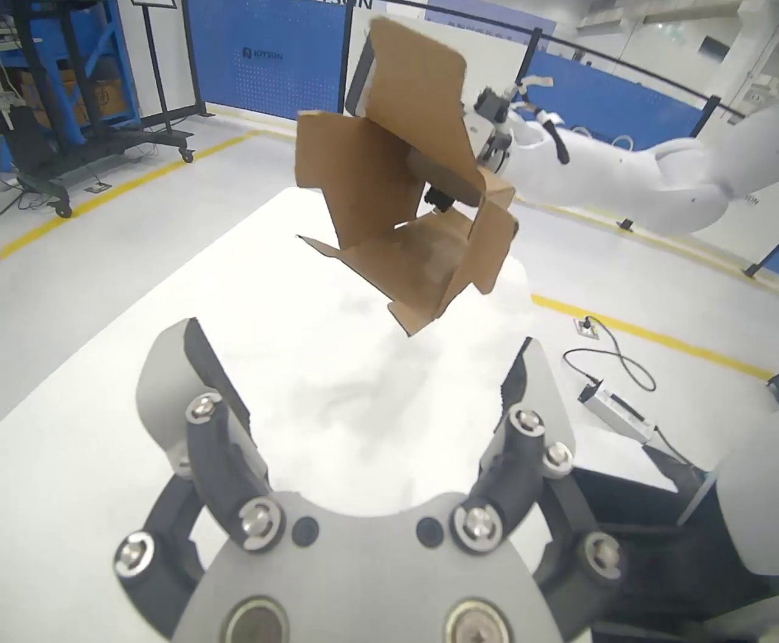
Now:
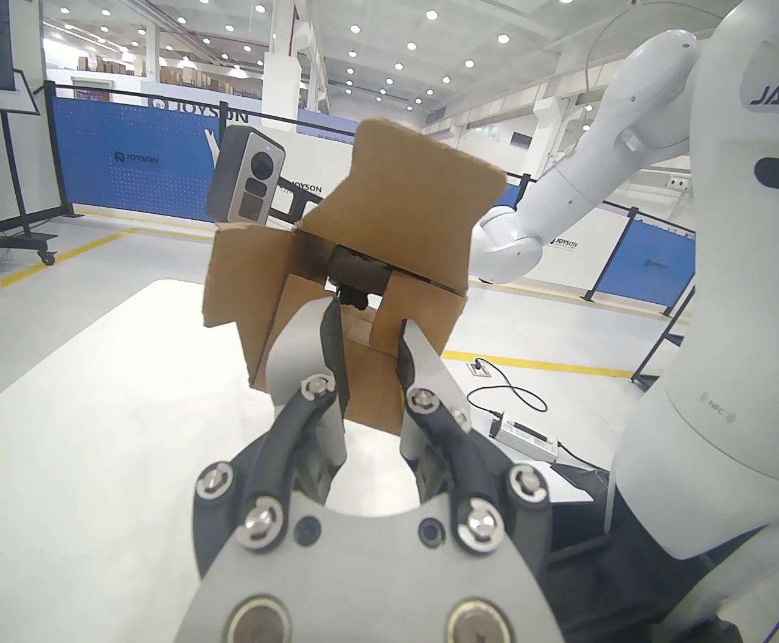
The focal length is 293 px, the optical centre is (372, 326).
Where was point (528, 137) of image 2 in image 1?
[724, 47]
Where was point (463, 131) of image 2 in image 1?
[637, 26]
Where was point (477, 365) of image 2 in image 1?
[586, 324]
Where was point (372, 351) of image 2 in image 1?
moved
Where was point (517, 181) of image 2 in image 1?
[702, 104]
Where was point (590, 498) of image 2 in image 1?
[675, 489]
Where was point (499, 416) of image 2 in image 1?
[596, 383]
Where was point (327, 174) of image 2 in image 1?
hidden
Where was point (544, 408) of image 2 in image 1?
[651, 387]
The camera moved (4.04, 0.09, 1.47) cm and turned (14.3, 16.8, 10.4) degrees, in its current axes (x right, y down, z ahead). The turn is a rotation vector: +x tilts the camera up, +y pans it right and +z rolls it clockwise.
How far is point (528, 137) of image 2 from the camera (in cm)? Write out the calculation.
In image 1: (724, 47)
Lens distortion: too large to triangulate
Estimated depth ≈ 503.6 cm
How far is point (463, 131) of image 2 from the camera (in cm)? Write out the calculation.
In image 1: (637, 26)
Lens distortion: too large to triangulate
Estimated depth ≈ 557.7 cm
